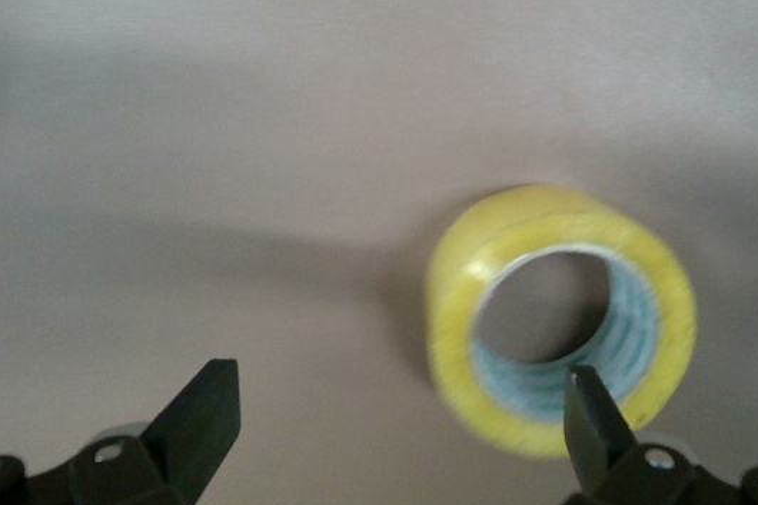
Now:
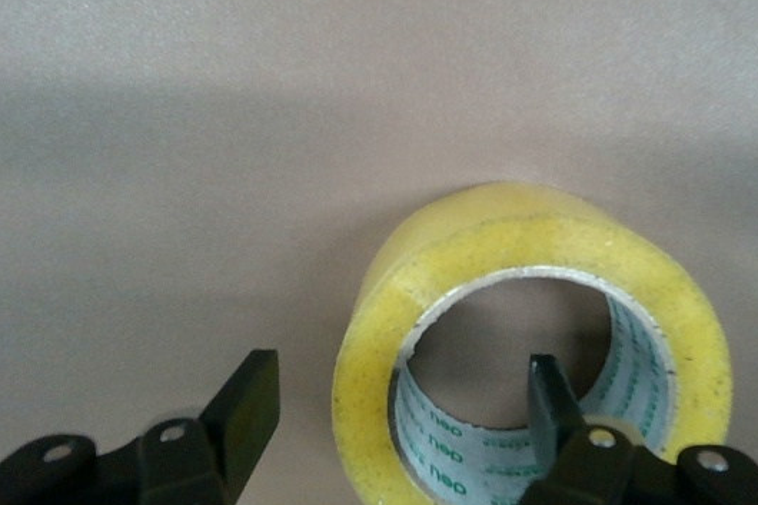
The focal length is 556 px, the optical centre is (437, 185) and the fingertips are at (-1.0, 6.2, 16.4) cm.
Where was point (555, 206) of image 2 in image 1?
[579, 205]
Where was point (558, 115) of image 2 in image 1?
[581, 135]
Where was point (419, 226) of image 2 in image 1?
[482, 220]
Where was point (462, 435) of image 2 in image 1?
[507, 364]
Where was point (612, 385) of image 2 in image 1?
[612, 330]
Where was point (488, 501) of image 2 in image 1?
[526, 404]
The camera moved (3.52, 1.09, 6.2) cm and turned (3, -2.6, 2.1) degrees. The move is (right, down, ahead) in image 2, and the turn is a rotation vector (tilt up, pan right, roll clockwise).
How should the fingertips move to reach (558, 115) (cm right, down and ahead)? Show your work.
In image 1: (581, 135)
Lens distortion: small
Corrected for the turn = (581, 135) rotated by (-3, 2.6, -2.1) degrees = (606, 158)
Disparity in x = 606 - 558 = 48 px
Pixels from centre = 606 - 437 = 169 px
Depth = (focal length × move right - pixels from centre × move ahead) / disparity = (556 × 3.52 - 169 × 6.2) / 48 = (1957.12 - 1047.8) / 48 = 909.32 / 48 = 18.9 cm
Right of the camera = (x - centre x) × depth / focal length = (558 - 437) × 18.9 / 556 = 4.1 cm
Down from the camera = (y - centre y) × depth / focal length = (115 - 185) × 18.9 / 556 = -2.4 cm
From the fingertips = (right, down, depth) - fingertips = (4.1, -2.4, 18.9) - (-1.0, 6.2, 16.4) = (5.1, -8.6, 2.5) cm
Between the fingers? no
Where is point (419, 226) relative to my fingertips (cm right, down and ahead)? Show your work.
In image 1: (482, 220)
Lens distortion: small
Corrected for the turn = (482, 220) rotated by (-3, 2.6, -2.1) degrees = (510, 247)
Disparity in x = 510 - 419 = 91 px
Pixels from centre = 510 - 437 = 73 px
Depth = (focal length × move right - pixels from centre × move ahead) / disparity = (556 × 3.52 - 73 × 6.2) / 91 = (1957.12 - 452.6) / 91 = 1504.52 / 91 = 16.5 cm
Right of the camera = (x - centre x) × depth / focal length = (419 - 437) × 16.5 / 556 = -0.5 cm
Down from the camera = (y - centre y) × depth / focal length = (226 - 185) × 16.5 / 556 = 1.2 cm
From the fingertips = (right, down, depth) - fingertips = (-0.5, 1.2, 16.5) - (-1.0, 6.2, 16.4) = (0.5, -5.0, 0.1) cm
Between the fingers? no
